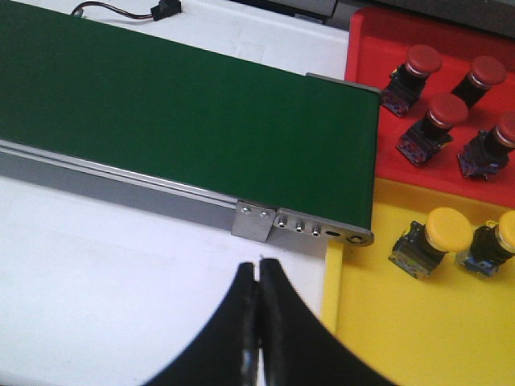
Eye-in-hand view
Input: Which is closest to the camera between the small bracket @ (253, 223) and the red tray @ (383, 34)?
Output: the small bracket
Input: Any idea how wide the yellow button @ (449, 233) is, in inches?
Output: 1.4 inches
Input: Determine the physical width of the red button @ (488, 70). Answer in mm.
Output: 35 millimetres
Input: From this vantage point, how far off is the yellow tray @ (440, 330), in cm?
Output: 35.3 centimetres
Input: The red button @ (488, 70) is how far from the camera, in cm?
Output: 41.5 centimetres
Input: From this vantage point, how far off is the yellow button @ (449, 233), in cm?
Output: 31.6 centimetres
